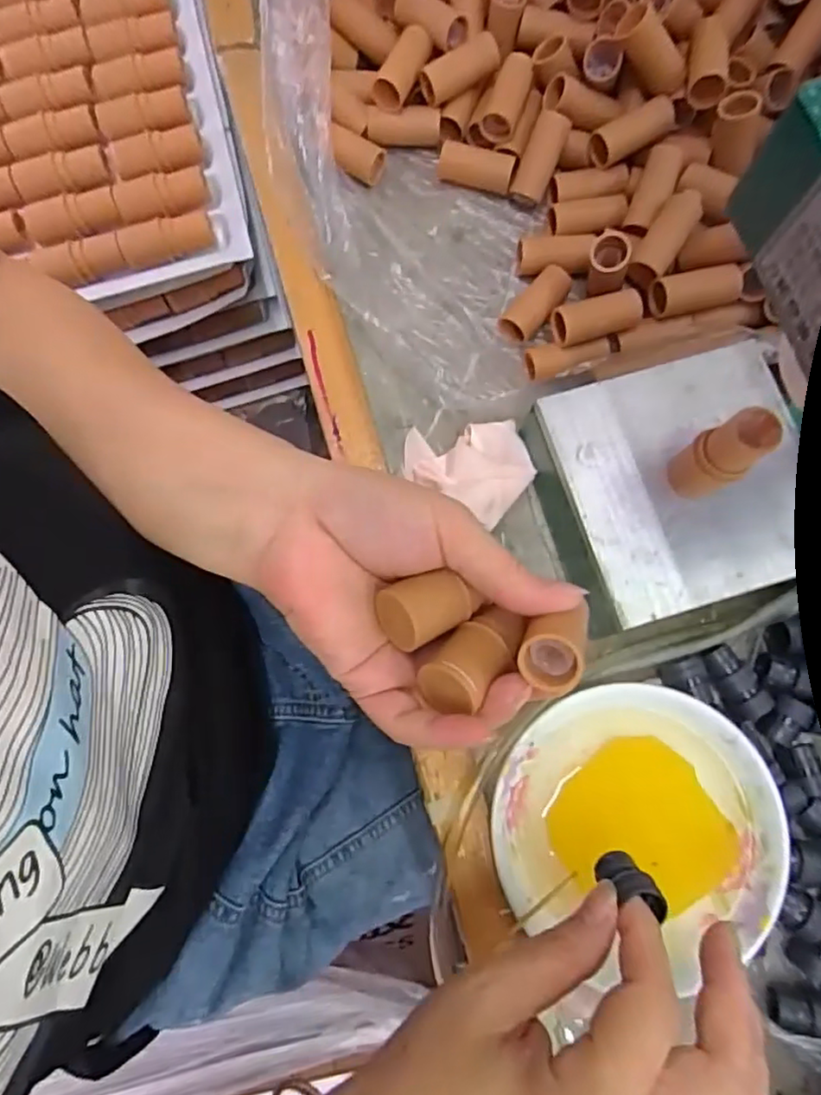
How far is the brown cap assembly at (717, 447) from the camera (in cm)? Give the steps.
Opposite edges: (668, 485), (780, 422)
Real size: about 5.7 cm
Size in pixels = sqrt((780 - 668)^2 + (485 - 422)^2) = 129 px
Focal length: about 610 px
Distance = focal length * real size / size in pixels = 610 * 5.7 / 129 = 27.0 cm
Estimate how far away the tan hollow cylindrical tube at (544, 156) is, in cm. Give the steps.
Opposite edges: (558, 112), (522, 203)
Real size: about 5.8 cm
Size in pixels = sqrt((558 - 522)^2 + (203 - 112)^2) = 98 px
Distance = focal length * real size / size in pixels = 610 * 5.8 / 98 = 36.1 cm
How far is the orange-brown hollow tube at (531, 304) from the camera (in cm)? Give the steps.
Opposite edges: (563, 269), (507, 336)
Real size: about 5.2 cm
Size in pixels = sqrt((563 - 507)^2 + (336 - 269)^2) = 87 px
Distance = focal length * real size / size in pixels = 610 * 5.2 / 87 = 36.5 cm
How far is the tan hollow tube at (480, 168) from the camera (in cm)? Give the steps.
Opposite edges: (438, 159), (512, 177)
Real size: about 4.7 cm
Size in pixels = sqrt((512 - 438)^2 + (177 - 159)^2) = 76 px
Distance = focal length * real size / size in pixels = 610 * 4.7 / 76 = 37.7 cm
